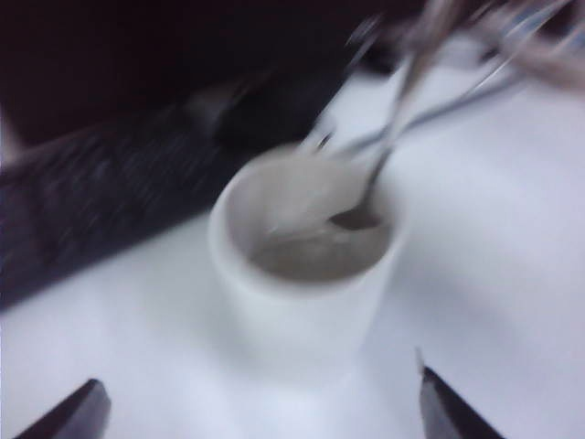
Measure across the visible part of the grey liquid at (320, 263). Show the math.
Physical size ≈ 3.0 cm
Endpoints: (319, 230), (321, 281)
Size in the image = sqrt((321 - 319)^2 + (281 - 230)^2) = 51 px
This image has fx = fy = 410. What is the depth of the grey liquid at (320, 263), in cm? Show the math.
Distance from the camera = focal length * physical size / size in the image = 410 * 3.0 / 51 = 24.1 cm
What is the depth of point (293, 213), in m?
0.227
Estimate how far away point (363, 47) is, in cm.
45.3
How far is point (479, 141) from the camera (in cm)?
39.9
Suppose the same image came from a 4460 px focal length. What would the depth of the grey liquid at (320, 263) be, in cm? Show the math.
Distance from the camera = focal length * physical size / size in the image = 4460 * 3.0 / 51 = 262.4 cm
